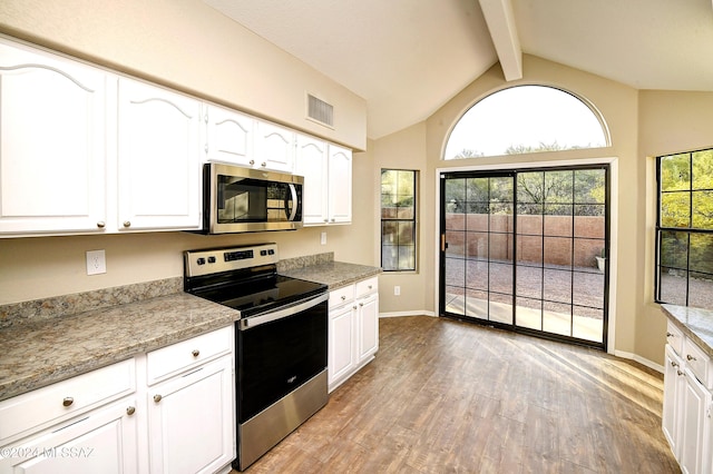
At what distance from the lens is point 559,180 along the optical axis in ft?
12.1

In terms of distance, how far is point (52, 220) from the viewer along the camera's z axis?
4.53 feet

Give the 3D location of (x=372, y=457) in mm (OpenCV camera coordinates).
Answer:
(100, 1375, 1977)

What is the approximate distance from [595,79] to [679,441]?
133 inches

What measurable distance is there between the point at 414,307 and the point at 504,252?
1.47 meters

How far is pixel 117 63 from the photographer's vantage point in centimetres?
152

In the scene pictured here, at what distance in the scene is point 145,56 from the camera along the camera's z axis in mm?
1617

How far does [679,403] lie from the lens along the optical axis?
182 centimetres

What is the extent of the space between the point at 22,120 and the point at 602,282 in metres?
4.77

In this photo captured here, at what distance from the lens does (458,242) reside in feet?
14.6

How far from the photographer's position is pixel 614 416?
93.7 inches

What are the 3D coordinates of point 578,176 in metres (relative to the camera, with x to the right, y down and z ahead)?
(2.52, -0.69, 3.60)

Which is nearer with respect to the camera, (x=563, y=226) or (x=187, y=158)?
(x=187, y=158)

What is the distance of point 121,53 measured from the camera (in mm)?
1530

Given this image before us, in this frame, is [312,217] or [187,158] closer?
[187,158]

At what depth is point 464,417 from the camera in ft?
7.77

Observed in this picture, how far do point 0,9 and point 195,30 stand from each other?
0.83 metres

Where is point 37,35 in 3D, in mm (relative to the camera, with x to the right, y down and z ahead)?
(-1293, -819, 1287)

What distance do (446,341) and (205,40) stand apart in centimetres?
365

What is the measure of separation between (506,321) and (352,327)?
239 cm

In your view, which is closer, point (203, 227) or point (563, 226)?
point (203, 227)

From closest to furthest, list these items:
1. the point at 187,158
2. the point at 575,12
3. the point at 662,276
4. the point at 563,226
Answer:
1. the point at 187,158
2. the point at 575,12
3. the point at 662,276
4. the point at 563,226

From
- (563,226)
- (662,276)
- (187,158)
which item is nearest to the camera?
(187,158)
